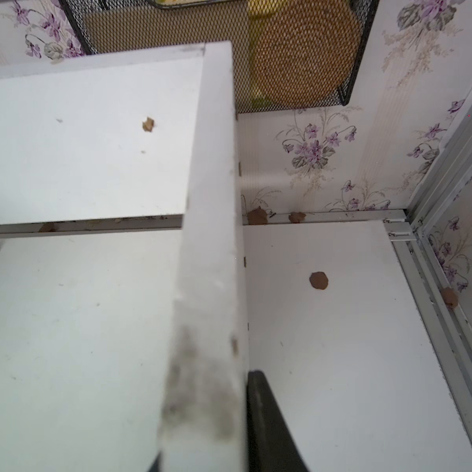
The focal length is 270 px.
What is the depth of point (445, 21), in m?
0.307
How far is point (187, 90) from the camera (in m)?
0.109
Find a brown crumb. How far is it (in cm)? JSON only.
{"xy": [318, 279], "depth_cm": 43.7}
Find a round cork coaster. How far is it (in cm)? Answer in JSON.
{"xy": [308, 45], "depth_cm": 25.0}
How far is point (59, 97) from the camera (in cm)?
11.3
